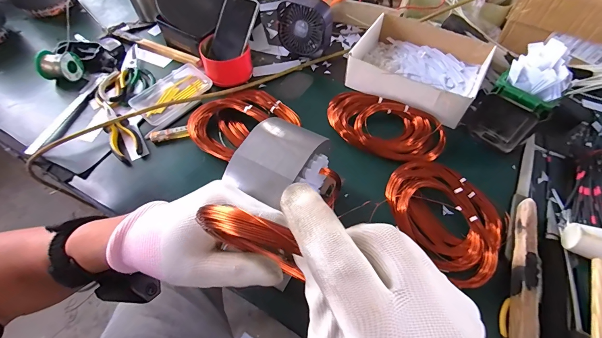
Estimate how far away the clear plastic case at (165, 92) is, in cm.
62.8
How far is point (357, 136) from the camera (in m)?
0.544
